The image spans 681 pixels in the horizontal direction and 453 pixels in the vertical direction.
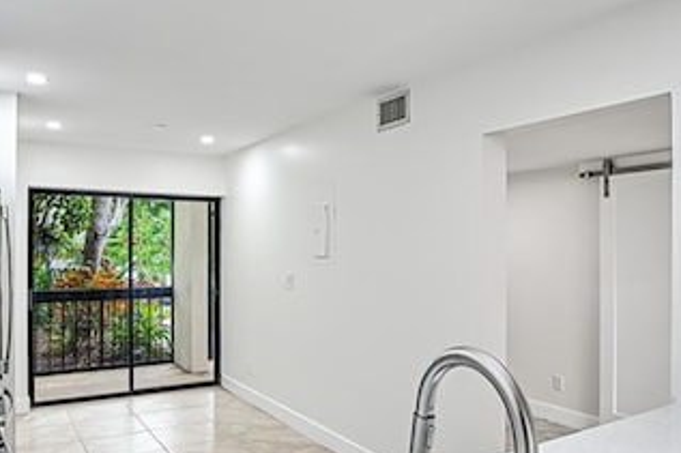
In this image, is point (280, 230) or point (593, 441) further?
point (280, 230)

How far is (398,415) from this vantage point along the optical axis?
146 inches

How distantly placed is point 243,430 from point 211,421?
0.38 m

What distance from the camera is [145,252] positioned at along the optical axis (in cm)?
643

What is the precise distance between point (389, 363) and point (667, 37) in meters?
2.35

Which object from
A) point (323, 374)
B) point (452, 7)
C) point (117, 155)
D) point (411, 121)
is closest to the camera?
point (452, 7)

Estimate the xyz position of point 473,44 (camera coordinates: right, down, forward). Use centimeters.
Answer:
(65, -89, 298)

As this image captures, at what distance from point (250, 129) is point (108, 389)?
3.01 meters

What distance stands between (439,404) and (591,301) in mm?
1968

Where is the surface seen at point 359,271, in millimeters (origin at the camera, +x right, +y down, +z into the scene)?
(133, 306, 4131)

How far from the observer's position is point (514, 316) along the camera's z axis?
17.6ft

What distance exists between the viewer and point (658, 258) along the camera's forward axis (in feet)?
13.6

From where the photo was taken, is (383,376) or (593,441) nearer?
(593,441)

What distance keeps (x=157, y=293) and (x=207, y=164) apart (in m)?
1.50

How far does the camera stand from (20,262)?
16.8 feet

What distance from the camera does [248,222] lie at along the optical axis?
5870 mm

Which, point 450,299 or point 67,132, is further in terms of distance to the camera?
point 67,132

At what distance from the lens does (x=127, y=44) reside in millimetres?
3000

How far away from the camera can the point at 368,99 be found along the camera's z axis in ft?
13.3

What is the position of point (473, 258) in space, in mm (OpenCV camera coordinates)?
(699, 169, 3201)

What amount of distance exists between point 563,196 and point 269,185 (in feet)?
8.15

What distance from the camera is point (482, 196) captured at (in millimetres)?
3155

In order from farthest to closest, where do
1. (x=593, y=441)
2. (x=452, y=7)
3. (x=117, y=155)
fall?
(x=117, y=155) > (x=452, y=7) > (x=593, y=441)
